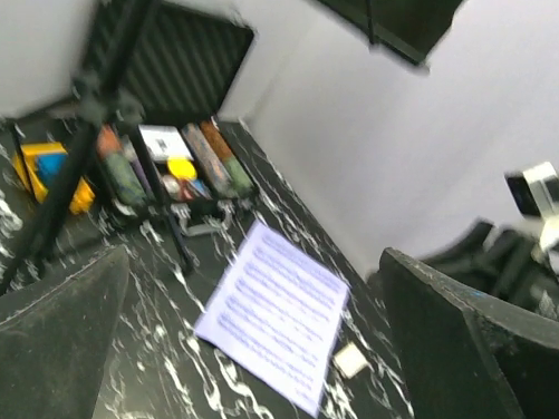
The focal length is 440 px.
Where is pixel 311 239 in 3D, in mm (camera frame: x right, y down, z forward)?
(64, 59, 886)

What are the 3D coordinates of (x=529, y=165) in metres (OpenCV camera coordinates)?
(0.389, -0.069, 0.695)

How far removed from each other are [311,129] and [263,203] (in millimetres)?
210

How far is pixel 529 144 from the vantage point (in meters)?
0.690

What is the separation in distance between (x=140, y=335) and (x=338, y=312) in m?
0.369

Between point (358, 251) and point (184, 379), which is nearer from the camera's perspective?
point (184, 379)

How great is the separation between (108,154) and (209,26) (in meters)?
0.283

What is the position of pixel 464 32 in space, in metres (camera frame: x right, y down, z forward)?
(0.310, -0.297, 0.740)

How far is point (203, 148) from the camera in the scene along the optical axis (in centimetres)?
80.7

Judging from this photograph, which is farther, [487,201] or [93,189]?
[487,201]

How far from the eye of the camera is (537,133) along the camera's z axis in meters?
0.681

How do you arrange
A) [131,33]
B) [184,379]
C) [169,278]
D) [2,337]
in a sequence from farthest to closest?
[169,278]
[184,379]
[131,33]
[2,337]

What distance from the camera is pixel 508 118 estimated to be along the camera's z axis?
707 mm

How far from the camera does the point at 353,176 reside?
907 millimetres

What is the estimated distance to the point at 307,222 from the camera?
3.007 feet

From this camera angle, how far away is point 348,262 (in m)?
0.903

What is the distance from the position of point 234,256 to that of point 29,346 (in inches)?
25.48

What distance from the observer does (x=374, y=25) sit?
307 mm

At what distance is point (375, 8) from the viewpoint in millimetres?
304

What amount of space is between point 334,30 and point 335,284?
51.5 cm

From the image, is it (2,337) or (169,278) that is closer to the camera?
(2,337)

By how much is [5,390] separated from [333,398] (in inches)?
24.91

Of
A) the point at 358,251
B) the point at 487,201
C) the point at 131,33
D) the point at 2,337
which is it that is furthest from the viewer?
the point at 358,251
